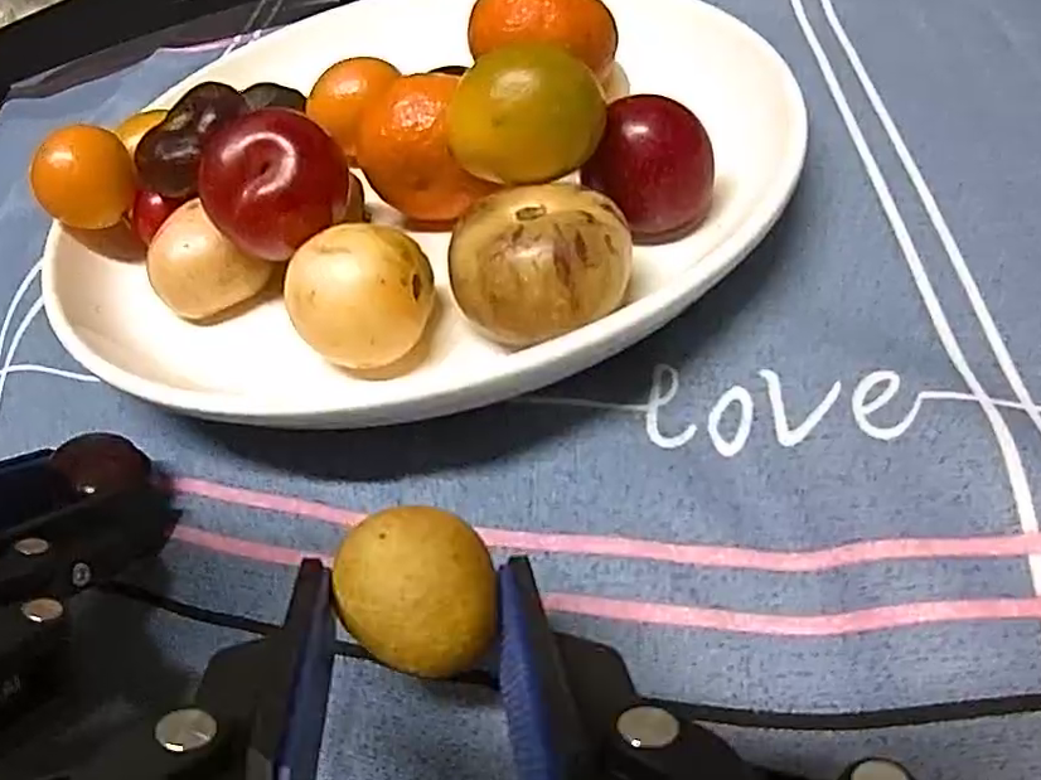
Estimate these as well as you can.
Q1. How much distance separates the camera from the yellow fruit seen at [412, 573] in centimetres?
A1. 11.0 centimeters

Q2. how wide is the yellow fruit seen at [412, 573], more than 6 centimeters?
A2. no

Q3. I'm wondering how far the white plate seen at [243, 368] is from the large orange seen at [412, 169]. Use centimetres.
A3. 7.5 centimeters

